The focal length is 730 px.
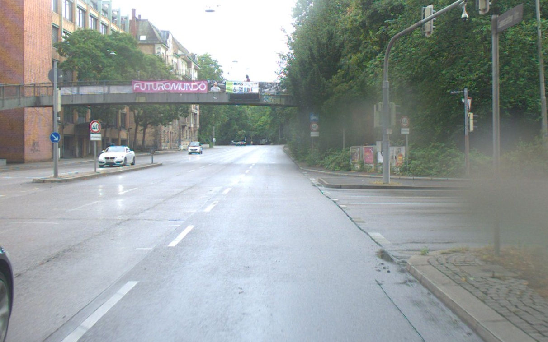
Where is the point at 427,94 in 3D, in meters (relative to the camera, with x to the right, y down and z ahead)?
(9.87, -4.69, 46.37)

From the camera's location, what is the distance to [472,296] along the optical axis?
7073mm

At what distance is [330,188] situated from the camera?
26.3m

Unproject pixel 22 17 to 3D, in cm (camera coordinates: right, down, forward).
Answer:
(-2148, -1254, 6274)

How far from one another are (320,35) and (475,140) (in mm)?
17408

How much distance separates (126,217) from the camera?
15.8 metres

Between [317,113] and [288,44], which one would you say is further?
[288,44]

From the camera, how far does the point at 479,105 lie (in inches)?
1620

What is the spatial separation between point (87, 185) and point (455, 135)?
22.7 meters

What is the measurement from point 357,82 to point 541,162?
17.3m

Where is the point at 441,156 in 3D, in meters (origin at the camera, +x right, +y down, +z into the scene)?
(8.88, -0.71, 38.37)

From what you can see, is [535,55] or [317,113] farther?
[317,113]

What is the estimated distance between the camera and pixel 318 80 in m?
47.8

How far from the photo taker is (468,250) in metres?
10.1

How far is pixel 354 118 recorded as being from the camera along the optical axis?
4733 cm

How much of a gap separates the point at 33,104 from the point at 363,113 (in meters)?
26.7

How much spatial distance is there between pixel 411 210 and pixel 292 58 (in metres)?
39.3

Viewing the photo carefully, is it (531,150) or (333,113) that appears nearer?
(531,150)

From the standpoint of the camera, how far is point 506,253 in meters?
9.69

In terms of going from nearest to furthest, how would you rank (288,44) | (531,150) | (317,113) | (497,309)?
(497,309)
(531,150)
(317,113)
(288,44)

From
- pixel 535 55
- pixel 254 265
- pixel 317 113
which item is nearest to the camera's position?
pixel 254 265

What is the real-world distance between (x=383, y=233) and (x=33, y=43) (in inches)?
2286

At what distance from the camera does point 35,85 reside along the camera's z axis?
58.0 m
